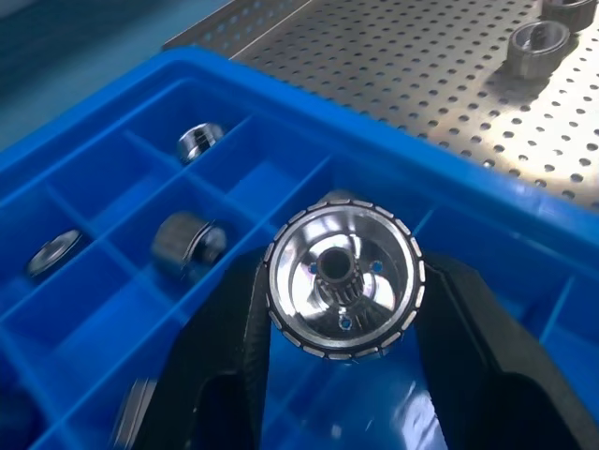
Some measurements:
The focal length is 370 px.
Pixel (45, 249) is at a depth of 8 in.
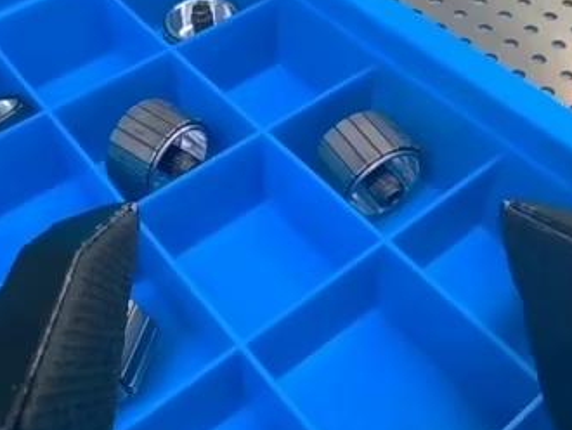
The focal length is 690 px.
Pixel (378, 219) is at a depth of 9 in.
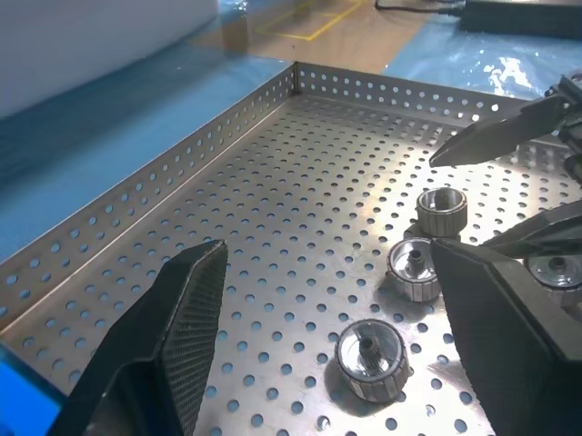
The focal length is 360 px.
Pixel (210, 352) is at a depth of 3 in.
